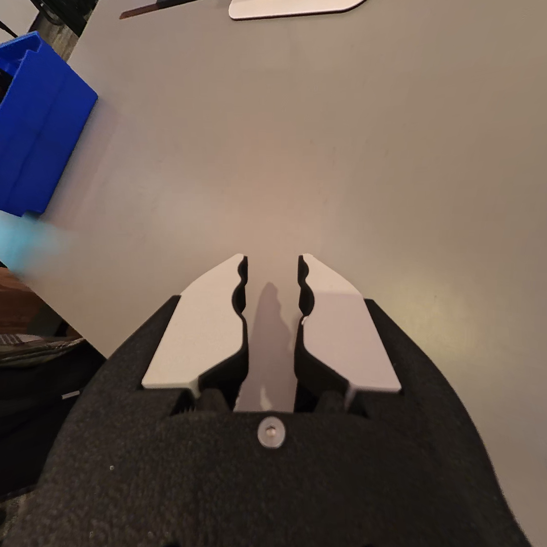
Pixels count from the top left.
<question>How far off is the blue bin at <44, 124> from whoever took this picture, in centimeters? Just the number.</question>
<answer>40.7</answer>
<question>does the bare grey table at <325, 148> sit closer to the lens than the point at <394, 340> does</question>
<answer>no</answer>
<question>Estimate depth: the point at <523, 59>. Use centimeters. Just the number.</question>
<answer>19.0</answer>
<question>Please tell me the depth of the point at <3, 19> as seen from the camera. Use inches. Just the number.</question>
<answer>118.9</answer>
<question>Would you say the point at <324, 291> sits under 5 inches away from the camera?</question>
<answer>yes</answer>
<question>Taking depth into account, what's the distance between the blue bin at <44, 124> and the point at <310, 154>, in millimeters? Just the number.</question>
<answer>492</answer>
